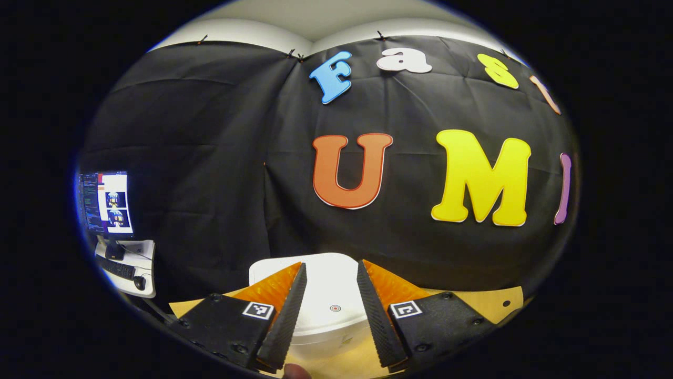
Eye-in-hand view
what is distance of the spot at pixel (376, 114) to the camera Answer: 517 mm.
How far is the spot at pixel (375, 288) from the spot at pixel (456, 151)? Answer: 479 mm.
Find the depth of the spot at pixel (317, 131). Answer: 661 mm.
Of the spot at pixel (375, 288) and the spot at pixel (454, 106), which is a longer way from the camera? Answer: The spot at pixel (454, 106).
Is the spot at pixel (286, 104) nearer than 1000 mm to the camera or not? Answer yes or no. Answer: Yes.
Does the gap between the lens and the spot at pixel (460, 261) exceed 200 mm? Answer yes or no. Answer: Yes.
